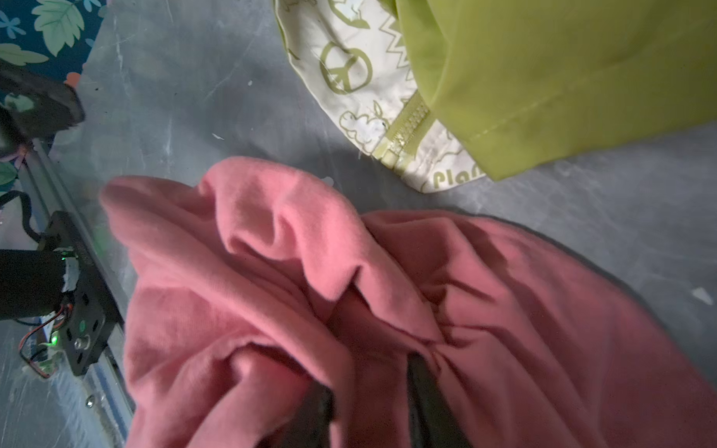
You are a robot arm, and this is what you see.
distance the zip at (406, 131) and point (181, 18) A string stretched from the zip at (406, 131) to point (181, 18) would measure 309 millimeters.
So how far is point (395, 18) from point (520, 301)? The 3D distance between point (395, 18) and point (520, 301) comes to 140 millimeters.
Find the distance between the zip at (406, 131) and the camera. The depth of the zip at (406, 131) is 135 millimeters.
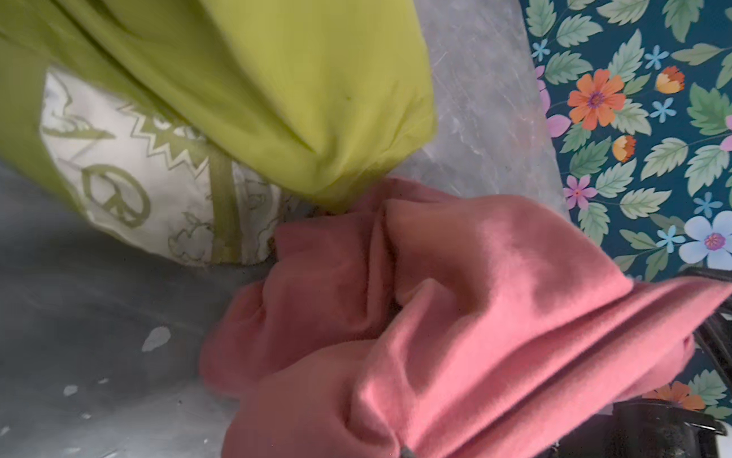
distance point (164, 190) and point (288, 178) A string stretched from point (164, 190) to point (288, 178) would measure 58 millimeters.
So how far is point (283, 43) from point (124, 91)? The 3D distance between point (283, 43) and point (124, 91) comes to 70 millimeters.
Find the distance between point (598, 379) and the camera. The depth of point (598, 379) is 109 millimeters.
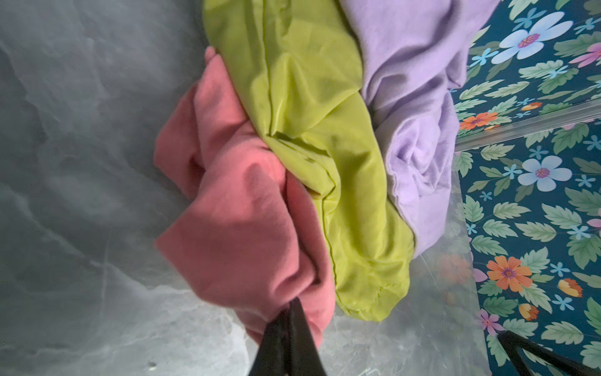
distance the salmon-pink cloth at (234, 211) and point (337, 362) A string stretched from the salmon-pink cloth at (234, 211) to point (337, 362) would measure 195 millimeters.
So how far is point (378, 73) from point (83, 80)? The 3D distance between point (378, 73) and point (83, 80) comes to 165 millimeters.
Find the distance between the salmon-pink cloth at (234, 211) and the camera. The depth of the salmon-pink cloth at (234, 211) is 92 millimeters.
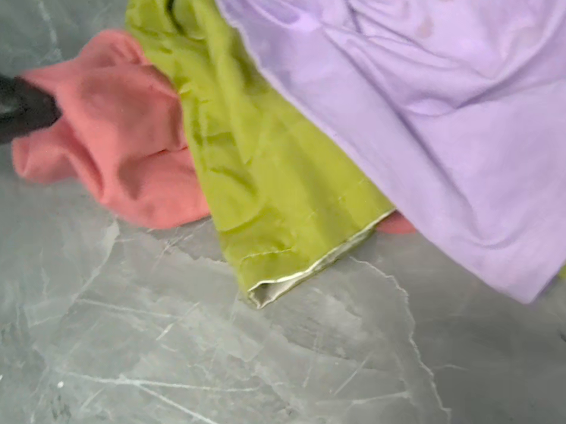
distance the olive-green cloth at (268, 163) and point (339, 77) A string stretched from the olive-green cloth at (268, 163) to point (339, 77) would measure 54 millimeters.
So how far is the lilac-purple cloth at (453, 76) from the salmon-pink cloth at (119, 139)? The 3D distance between the lilac-purple cloth at (453, 76) and the salmon-pink cloth at (119, 139) comes to 194 millimeters.
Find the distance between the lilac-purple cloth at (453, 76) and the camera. The depth of the lilac-purple cloth at (453, 76) is 192 millimeters.
